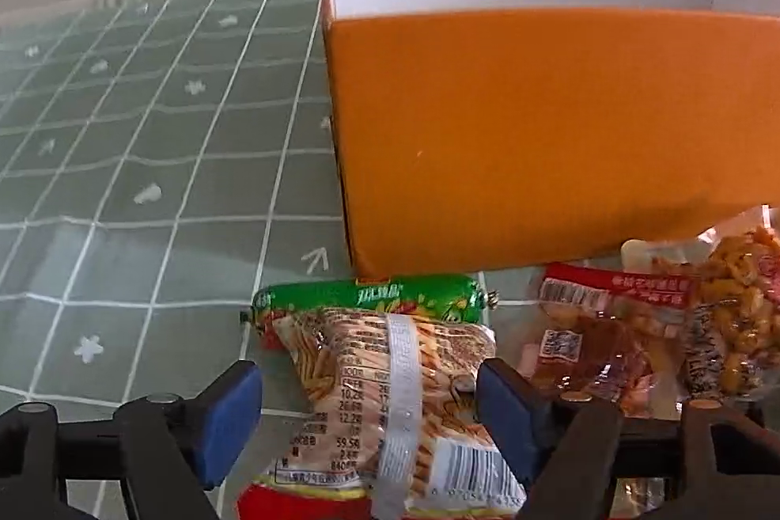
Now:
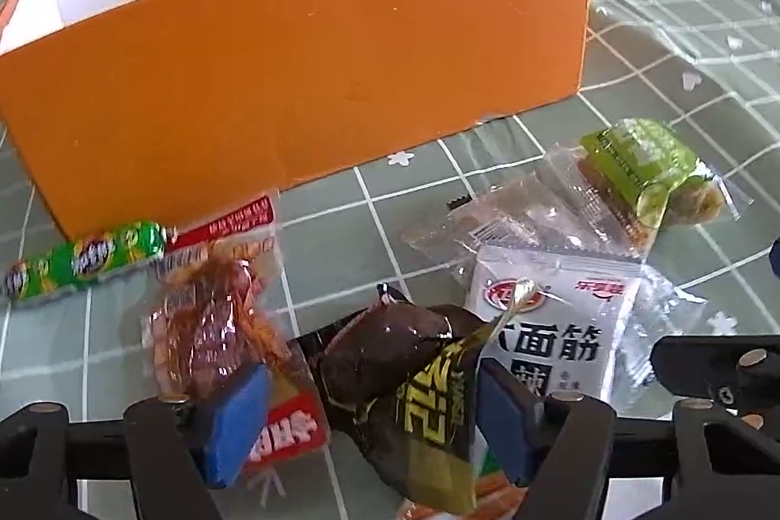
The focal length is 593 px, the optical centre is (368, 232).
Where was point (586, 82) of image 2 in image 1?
out of view
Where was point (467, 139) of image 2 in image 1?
hidden
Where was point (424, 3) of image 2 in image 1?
out of view
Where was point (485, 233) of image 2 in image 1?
out of view
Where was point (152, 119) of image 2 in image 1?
[519, 151]
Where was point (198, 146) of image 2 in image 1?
[551, 192]
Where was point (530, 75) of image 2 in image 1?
out of view
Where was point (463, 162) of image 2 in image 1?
hidden
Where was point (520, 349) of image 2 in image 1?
out of view
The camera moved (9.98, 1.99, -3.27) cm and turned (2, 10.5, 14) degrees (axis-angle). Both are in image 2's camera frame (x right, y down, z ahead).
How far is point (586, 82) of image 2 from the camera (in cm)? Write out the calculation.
Same point in image 1: out of view, so can't triangulate
Estimated depth ~ 33.3 cm
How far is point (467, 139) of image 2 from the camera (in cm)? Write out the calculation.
Same point in image 1: hidden, so can't triangulate
Estimated depth ~ 30.5 cm
